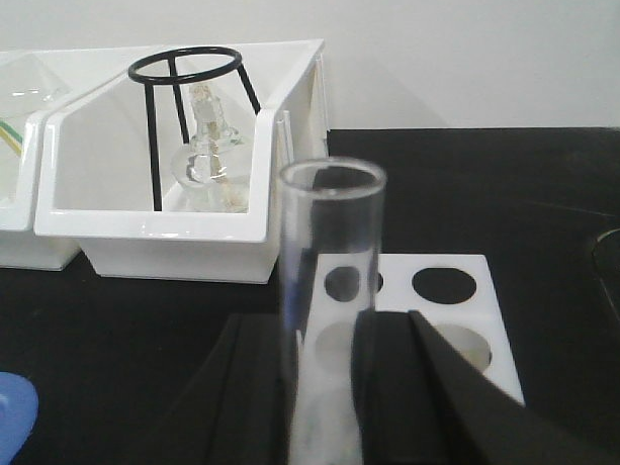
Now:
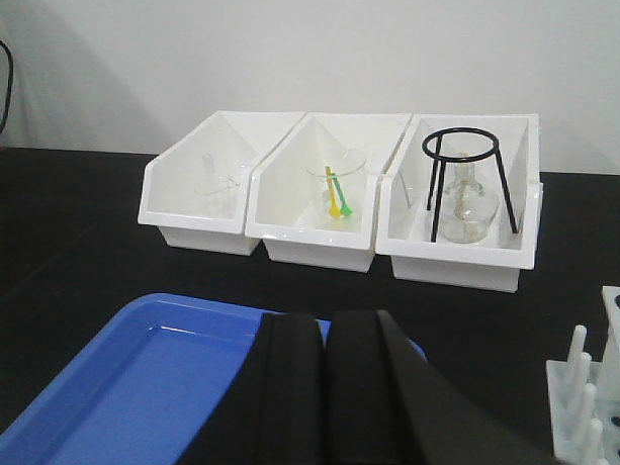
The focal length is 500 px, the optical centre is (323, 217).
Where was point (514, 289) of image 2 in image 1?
[264, 278]
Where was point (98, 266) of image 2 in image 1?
out of view
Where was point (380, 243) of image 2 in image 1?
[42, 217]
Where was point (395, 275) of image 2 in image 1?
[98, 271]
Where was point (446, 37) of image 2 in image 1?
out of view
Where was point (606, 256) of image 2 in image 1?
[405, 222]
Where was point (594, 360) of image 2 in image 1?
hidden
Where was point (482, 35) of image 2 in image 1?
out of view
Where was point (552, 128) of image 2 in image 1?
[357, 68]
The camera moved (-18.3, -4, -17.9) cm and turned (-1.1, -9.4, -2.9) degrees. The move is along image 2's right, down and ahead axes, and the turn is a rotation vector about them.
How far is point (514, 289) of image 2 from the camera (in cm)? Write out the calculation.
Same point in image 1: (264, 278)
Lens distortion: small
Corrected for the turn = (264, 278) rotated by (1.1, 9.4, 2.9) degrees = (344, 267)
Disparity in x = 344 − 514 = -170 px
Pixels from centre = 344 − 323 = 21 px
Depth = (focal length × move right − pixels from centre × move ahead) / disparity = (500 × (-18.3) − 21 × (-17.9)) / (-170) = (-9150 − (-375.9)) / (-170) = -8774.1 / (-170) = 51.6 cm
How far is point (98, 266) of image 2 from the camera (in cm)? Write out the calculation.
Same point in image 1: out of view, so can't triangulate
Depth by eye ≈ 67.4 cm
